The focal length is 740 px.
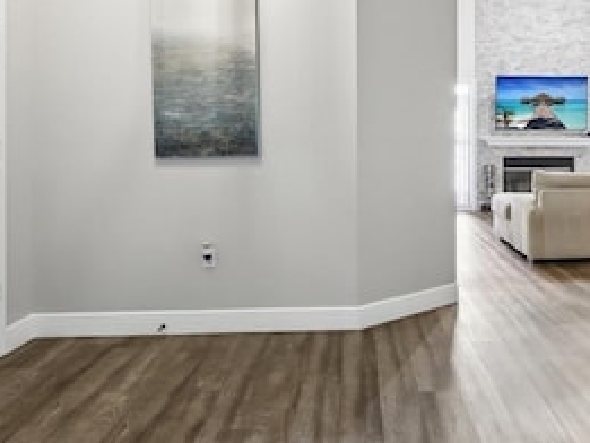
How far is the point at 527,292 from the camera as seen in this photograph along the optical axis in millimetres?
4986

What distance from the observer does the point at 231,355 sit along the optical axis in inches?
151

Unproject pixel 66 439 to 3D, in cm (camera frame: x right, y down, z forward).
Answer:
(-79, 76, 292)

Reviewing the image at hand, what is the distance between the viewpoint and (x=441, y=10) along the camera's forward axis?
14.5ft

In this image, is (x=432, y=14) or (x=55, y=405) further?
(x=432, y=14)

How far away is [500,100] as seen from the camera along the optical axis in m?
10.1

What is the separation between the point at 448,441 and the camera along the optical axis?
2.65 metres

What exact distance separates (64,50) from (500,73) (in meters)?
7.36

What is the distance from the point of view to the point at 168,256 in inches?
170

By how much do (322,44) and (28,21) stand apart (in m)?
1.57

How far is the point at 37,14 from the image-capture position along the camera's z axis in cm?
422

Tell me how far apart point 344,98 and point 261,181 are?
66 cm

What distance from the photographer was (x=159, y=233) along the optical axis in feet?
14.1

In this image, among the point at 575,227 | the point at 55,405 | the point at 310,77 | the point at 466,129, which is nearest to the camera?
the point at 55,405

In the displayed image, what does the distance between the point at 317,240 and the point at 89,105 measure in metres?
1.46

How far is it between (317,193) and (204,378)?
1.20 metres

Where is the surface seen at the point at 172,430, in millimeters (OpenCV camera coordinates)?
(-424, 753, 2930)

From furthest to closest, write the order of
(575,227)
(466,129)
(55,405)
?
1. (466,129)
2. (575,227)
3. (55,405)

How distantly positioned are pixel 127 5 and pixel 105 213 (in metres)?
1.15

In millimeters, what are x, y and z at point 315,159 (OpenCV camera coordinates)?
(125, -355, 4158)

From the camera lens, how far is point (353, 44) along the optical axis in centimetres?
405

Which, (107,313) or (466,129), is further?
(466,129)

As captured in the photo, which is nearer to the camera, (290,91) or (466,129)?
(290,91)
